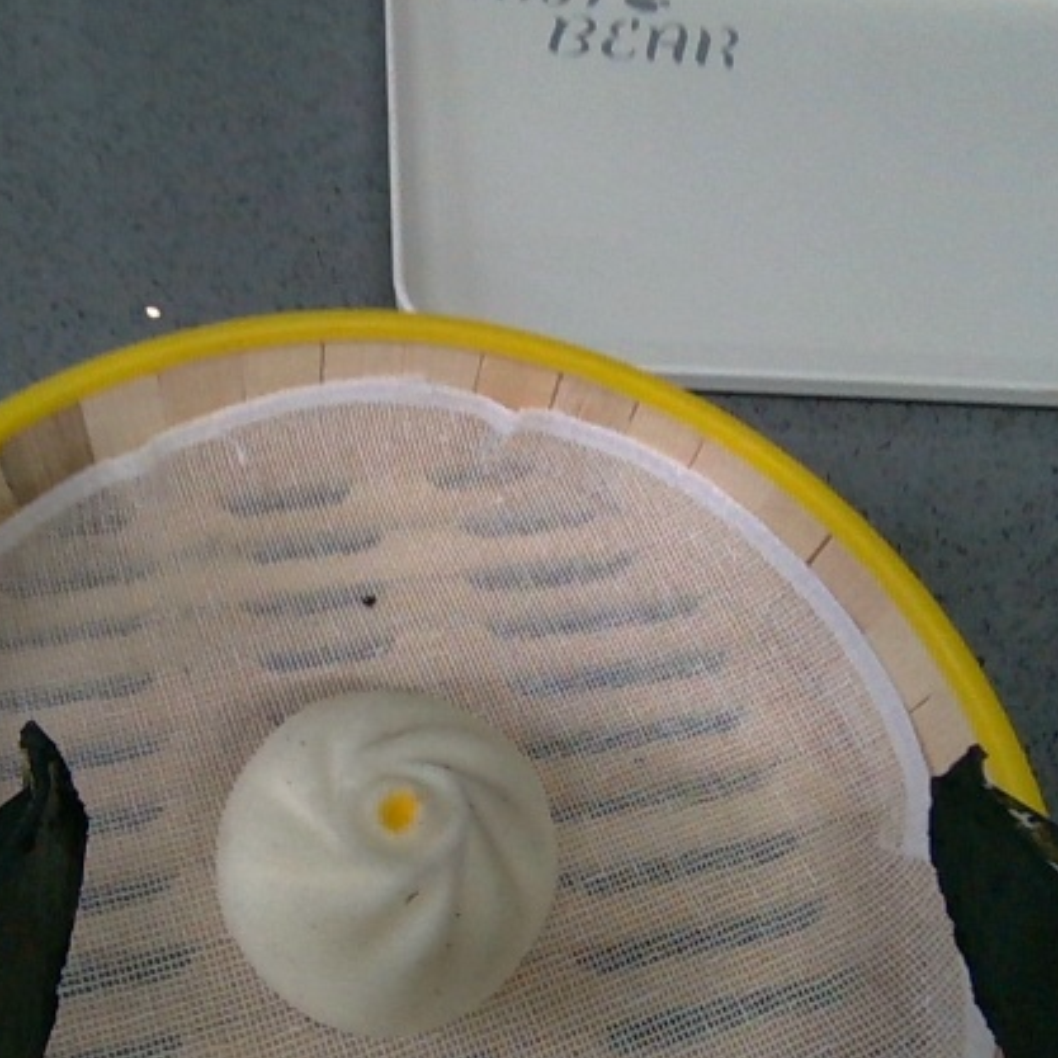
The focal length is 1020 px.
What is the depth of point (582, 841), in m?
0.192
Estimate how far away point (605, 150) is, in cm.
35.5
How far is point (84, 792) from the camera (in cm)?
18.7
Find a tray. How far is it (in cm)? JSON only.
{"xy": [716, 166], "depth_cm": 35.7}
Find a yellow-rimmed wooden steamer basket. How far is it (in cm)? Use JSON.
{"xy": [224, 526], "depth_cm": 22.0}
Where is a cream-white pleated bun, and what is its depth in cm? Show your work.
Location: (384, 833)
Endpoints: (289, 1003), (478, 720)
Size in the image = √((478 - 289)² + (1003 - 720)²) = 340 px
Real size ≈ 5.4 cm
Distance from the camera = focal length · real size / size in the image = 1020 · 5.4 / 340 = 16.2 cm
